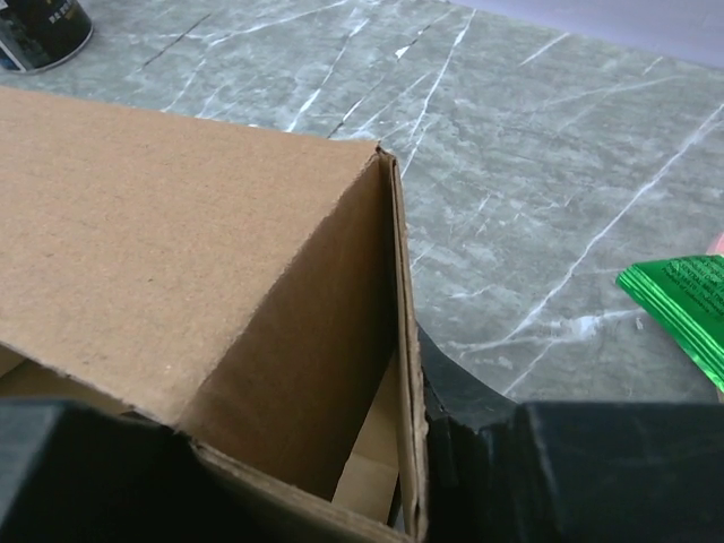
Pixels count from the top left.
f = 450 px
Fingertip proximity: the box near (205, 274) or the green packet?
Answer: The box.
